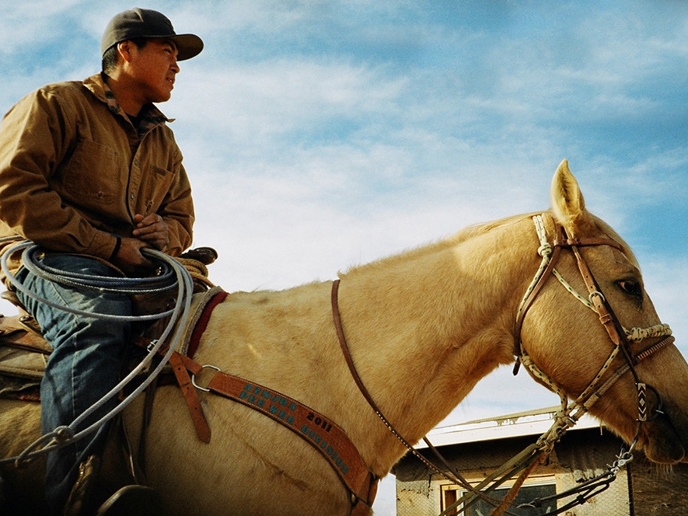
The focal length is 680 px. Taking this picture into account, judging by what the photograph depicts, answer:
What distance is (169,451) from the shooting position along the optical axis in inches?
122

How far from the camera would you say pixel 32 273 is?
11.1ft

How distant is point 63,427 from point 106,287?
737 millimetres

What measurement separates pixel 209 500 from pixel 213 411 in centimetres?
40

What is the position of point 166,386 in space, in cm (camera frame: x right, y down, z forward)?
(-86, 62, 327)

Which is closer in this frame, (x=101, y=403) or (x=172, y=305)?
(x=101, y=403)

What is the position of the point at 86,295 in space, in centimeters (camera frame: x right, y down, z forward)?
(-126, 18, 330)

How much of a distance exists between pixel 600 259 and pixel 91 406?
2651 millimetres

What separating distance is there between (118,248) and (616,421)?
2.76 meters

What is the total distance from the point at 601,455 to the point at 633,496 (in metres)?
0.57

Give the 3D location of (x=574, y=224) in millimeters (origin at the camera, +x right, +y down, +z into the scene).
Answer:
(1252, -179, 3696)

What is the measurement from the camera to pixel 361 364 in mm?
3436

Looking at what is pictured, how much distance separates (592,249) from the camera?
3683 millimetres

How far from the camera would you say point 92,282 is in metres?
3.31

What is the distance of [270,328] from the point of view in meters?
3.51

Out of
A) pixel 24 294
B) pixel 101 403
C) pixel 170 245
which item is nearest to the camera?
pixel 101 403

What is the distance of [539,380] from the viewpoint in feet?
11.8

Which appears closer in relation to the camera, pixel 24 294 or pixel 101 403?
pixel 101 403

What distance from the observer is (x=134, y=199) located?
3918mm

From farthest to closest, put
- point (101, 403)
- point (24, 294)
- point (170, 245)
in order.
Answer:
point (170, 245), point (24, 294), point (101, 403)

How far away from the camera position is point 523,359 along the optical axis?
353cm

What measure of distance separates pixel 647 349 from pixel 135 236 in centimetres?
283

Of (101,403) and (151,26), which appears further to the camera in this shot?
(151,26)
